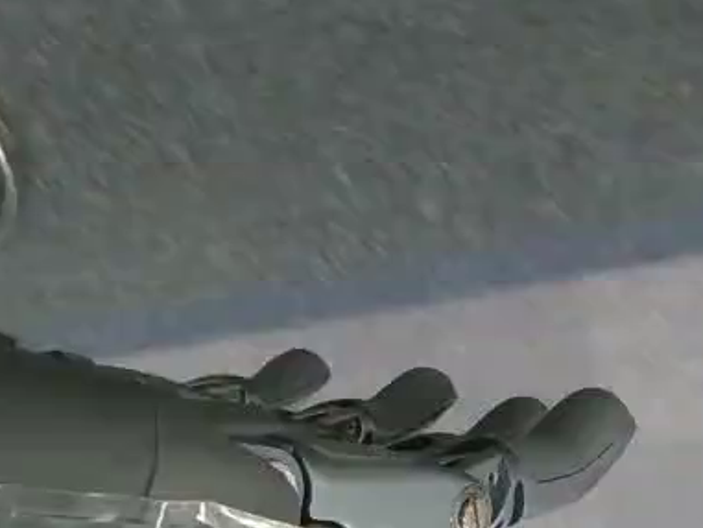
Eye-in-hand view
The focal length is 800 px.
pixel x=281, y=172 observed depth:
1145 mm
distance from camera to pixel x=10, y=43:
994 mm
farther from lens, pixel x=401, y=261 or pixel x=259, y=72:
pixel x=401, y=261
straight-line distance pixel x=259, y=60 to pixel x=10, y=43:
305 mm
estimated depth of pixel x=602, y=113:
1078 mm
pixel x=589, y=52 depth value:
1010 mm
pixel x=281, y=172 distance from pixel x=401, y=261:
251 mm
